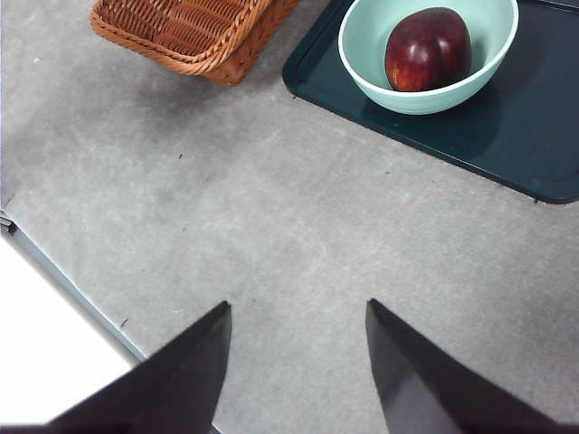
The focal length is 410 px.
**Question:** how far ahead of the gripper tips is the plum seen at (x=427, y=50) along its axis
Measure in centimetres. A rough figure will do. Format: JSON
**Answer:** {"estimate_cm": 20}

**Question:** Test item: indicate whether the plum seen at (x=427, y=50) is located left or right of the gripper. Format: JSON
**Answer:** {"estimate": "right"}

